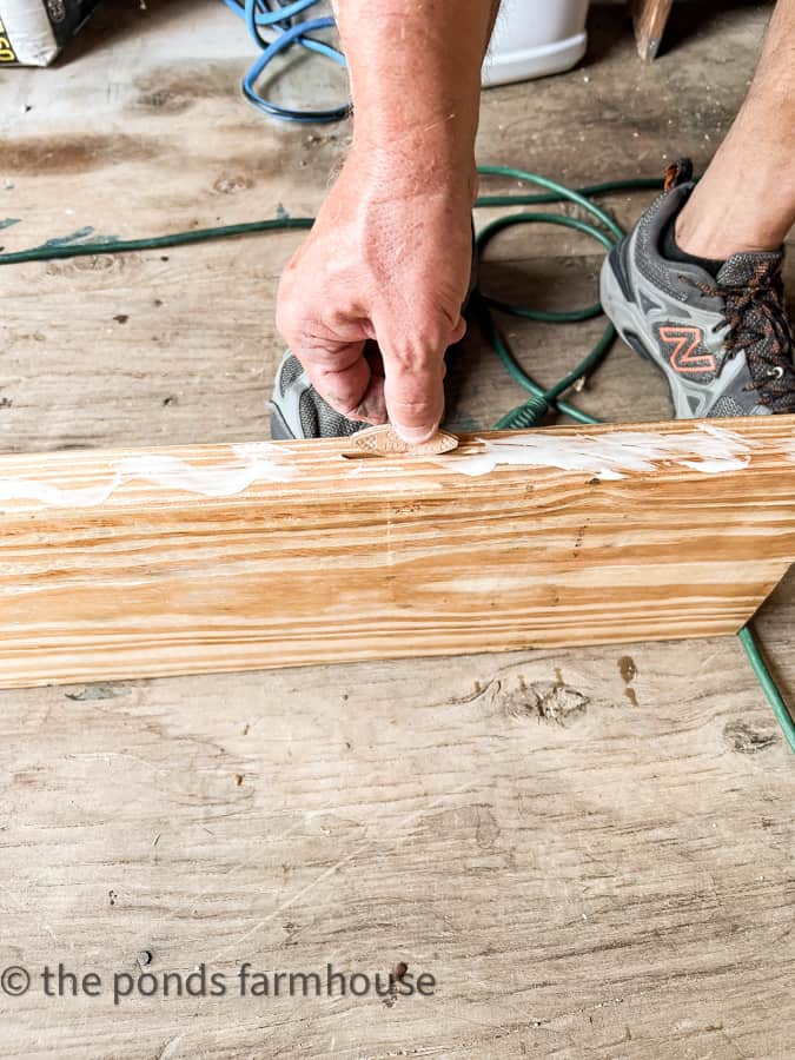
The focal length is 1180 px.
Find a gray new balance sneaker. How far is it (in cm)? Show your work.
Pixel: (304, 408)
Edges: (275, 379), (346, 437)
Size in the image = √((346 − 275)² + (437 − 379)²) = 92 px
Physical size ≈ 6.0 cm
Distance from the camera = focal length × physical size ÷ size in the image = 1180 × 6.0 ÷ 92 = 77.0 cm
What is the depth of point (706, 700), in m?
0.704
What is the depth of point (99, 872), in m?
0.634
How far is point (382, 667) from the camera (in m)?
0.712
